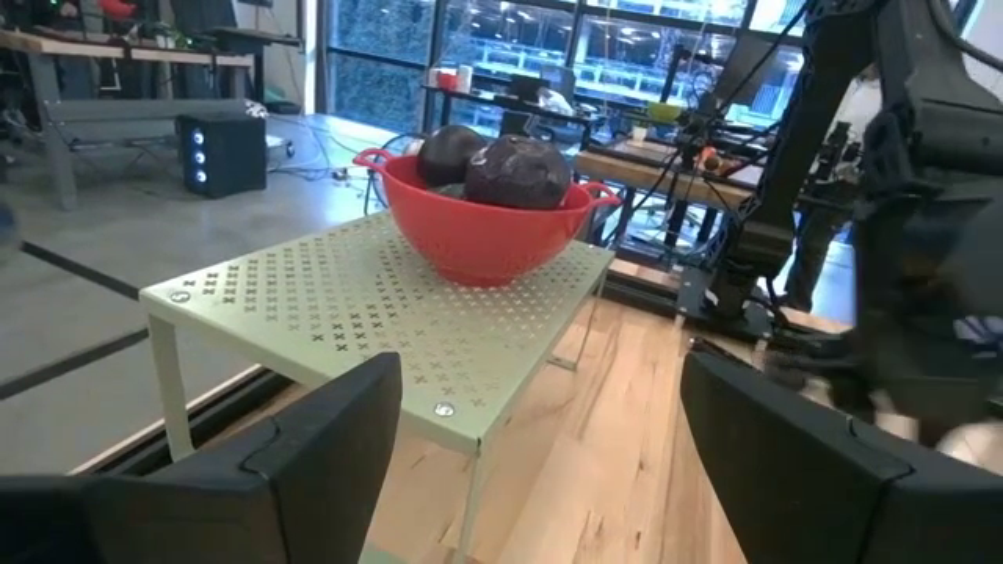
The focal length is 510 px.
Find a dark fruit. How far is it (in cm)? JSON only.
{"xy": [517, 171], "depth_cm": 29.8}
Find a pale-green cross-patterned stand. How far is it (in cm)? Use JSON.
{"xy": [333, 298], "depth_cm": 31.4}
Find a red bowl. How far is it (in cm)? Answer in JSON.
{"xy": [486, 243], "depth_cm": 31.4}
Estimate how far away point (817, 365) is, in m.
0.39
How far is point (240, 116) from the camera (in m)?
3.35
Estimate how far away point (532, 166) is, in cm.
29.6
